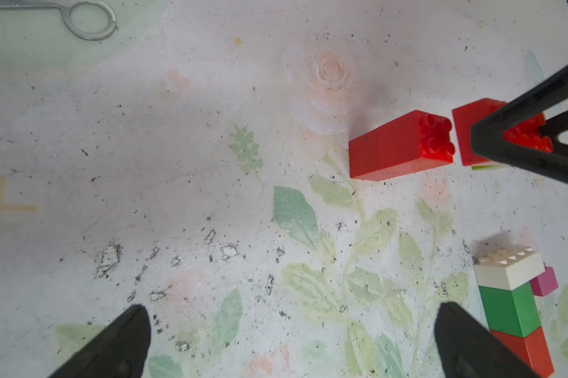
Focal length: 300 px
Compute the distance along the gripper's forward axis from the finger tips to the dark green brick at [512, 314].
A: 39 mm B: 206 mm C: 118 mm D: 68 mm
C
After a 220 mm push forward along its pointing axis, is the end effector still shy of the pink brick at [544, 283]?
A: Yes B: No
B
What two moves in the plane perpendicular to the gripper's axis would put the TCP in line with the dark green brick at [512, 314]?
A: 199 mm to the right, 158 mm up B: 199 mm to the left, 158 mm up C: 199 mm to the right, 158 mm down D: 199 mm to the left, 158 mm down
C
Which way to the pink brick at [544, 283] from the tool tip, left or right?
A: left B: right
B
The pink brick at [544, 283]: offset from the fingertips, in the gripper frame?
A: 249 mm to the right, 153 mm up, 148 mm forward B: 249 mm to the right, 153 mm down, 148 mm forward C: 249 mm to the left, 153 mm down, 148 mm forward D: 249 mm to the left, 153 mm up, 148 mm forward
B
